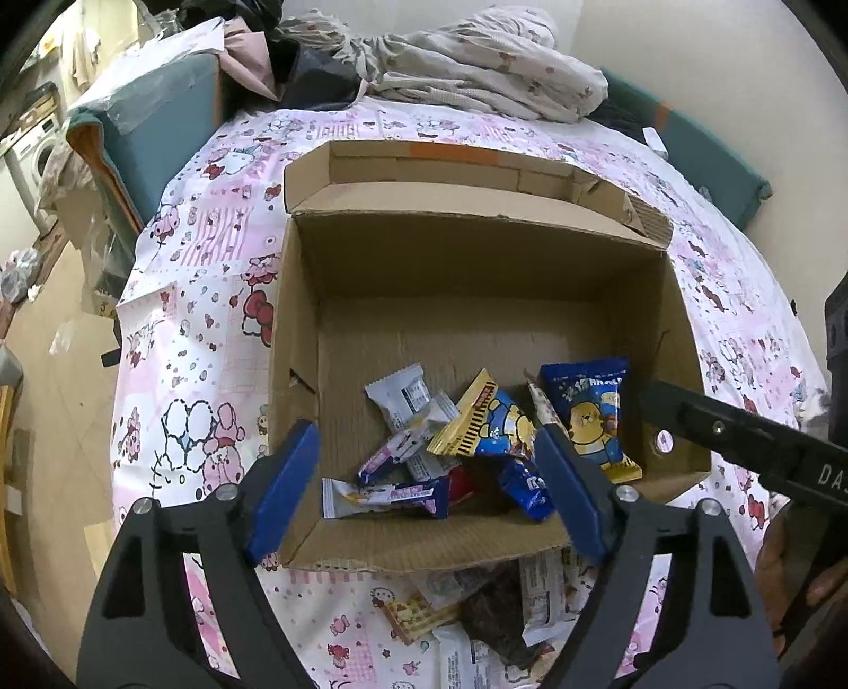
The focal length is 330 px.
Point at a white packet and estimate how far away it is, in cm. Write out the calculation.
Position in the image: (402, 393)
Opposite edges: (380, 410), (423, 381)
Size in the image = √((423 - 380)² + (410 - 381)²) = 52 px
Actual size ≈ 3.7 cm
Depth = focal length · actual size / size in the image = 330 · 3.7 / 52 = 23.5 cm
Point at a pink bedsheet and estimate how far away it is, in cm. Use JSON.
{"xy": [190, 424], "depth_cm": 21.1}
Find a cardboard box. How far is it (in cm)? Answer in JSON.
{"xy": [455, 259], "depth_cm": 21.8}
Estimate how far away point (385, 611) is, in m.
0.164
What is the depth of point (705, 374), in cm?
29.4
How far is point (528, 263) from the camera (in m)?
0.226
